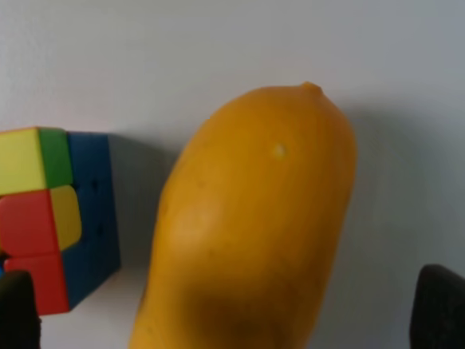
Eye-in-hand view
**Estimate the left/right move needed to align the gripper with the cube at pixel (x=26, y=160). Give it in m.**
0.057 left

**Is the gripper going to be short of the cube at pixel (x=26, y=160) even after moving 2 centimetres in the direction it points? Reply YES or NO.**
YES

